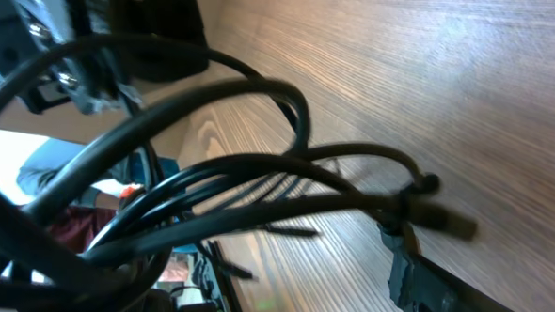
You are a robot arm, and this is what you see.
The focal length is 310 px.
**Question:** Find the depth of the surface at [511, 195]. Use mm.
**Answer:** 193 mm

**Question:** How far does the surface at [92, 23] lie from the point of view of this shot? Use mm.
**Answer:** 94 mm

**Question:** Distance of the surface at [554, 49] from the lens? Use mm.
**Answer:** 184 mm

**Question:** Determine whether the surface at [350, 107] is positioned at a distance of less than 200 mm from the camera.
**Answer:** nope

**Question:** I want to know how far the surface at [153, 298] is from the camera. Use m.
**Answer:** 0.418 m

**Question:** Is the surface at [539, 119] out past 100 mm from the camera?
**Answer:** yep

